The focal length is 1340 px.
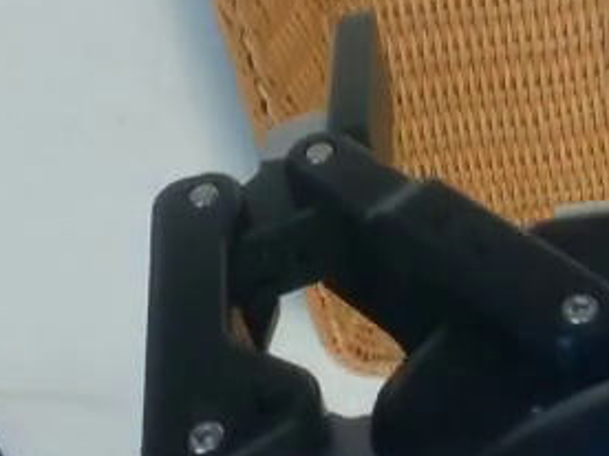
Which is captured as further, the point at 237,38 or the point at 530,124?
the point at 530,124

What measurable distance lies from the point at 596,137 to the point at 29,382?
0.35 m

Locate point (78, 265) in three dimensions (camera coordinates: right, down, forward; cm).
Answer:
(-11.7, 1.9, 71.9)

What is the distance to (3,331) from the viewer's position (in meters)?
0.76

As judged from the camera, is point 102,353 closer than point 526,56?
No

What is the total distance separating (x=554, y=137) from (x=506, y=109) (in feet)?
0.10

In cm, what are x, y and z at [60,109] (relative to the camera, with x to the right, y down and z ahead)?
(-11.3, -5.6, 64.5)

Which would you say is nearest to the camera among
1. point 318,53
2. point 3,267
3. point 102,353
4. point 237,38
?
point 237,38

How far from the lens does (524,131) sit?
638 mm

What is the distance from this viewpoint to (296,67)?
0.58 m

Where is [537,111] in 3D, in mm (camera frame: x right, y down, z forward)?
(110, -56, 629)

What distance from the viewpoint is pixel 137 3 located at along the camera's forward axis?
60.2 cm

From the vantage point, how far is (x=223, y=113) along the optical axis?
0.64m

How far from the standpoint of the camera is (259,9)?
1.791ft

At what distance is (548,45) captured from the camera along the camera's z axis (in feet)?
1.98

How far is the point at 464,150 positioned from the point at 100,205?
185 millimetres

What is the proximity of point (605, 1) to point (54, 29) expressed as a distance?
246mm

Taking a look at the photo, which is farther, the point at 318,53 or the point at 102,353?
the point at 102,353

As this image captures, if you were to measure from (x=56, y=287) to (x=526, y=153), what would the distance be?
0.856 ft

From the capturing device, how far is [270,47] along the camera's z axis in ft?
1.83

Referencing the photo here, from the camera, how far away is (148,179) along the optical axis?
2.217 ft

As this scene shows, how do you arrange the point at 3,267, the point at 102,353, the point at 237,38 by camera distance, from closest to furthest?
the point at 237,38 < the point at 3,267 < the point at 102,353

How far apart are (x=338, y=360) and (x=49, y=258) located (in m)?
0.16
